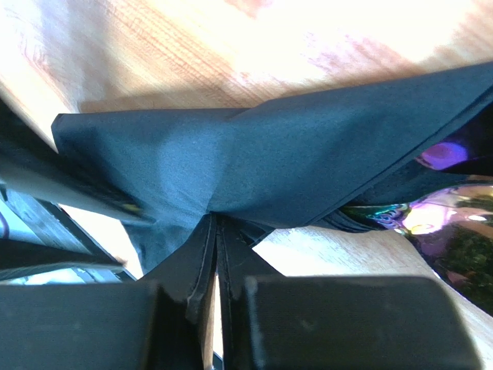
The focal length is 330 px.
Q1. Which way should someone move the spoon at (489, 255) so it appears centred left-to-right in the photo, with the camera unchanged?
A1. left

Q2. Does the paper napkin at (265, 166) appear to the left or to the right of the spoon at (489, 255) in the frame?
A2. left

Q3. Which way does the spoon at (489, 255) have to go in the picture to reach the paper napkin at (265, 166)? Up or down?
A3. up

